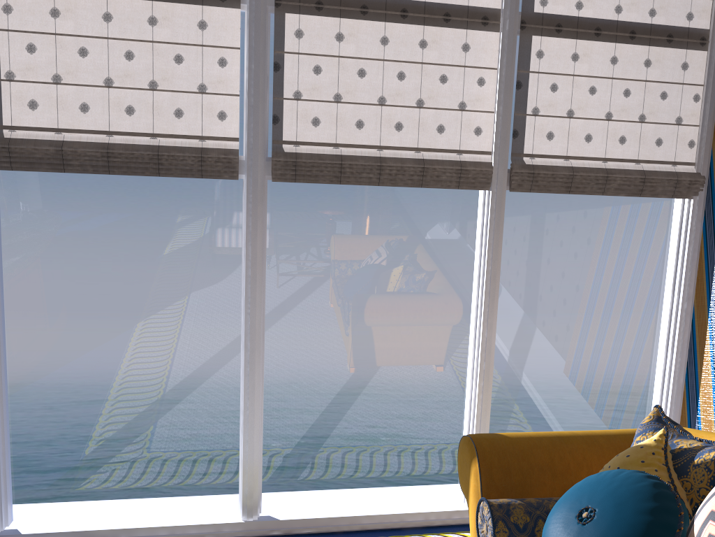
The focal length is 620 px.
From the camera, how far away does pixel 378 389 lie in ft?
84.9

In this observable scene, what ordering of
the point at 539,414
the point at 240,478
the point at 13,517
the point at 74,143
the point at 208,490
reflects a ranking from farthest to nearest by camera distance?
the point at 539,414
the point at 208,490
the point at 13,517
the point at 240,478
the point at 74,143

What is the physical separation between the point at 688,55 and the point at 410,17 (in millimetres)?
1854

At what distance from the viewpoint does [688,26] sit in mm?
3978

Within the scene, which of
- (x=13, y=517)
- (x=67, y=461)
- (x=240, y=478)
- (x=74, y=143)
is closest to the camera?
(x=74, y=143)

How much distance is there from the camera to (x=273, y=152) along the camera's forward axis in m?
3.61

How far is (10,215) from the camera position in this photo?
73.1 feet

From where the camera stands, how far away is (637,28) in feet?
12.9

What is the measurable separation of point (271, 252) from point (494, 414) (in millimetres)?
11732

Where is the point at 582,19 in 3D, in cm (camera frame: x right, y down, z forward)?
(132, -159, 385)

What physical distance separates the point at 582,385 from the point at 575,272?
4.93 meters

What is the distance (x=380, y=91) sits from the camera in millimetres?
3696

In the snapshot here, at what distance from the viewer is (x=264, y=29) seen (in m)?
3.51

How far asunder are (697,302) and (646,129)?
1.22 metres

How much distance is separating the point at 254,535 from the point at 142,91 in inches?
108

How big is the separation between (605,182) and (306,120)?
1944 millimetres

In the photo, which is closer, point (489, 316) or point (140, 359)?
point (489, 316)

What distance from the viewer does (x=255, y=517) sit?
12.9 feet

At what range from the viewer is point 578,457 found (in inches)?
97.5

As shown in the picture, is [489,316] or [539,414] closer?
[489,316]

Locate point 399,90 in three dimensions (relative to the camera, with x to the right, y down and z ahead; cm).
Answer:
(17, -111, 371)

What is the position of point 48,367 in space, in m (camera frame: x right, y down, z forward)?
(-11.43, 3.27, 21.96)

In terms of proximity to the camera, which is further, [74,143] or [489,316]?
[489,316]
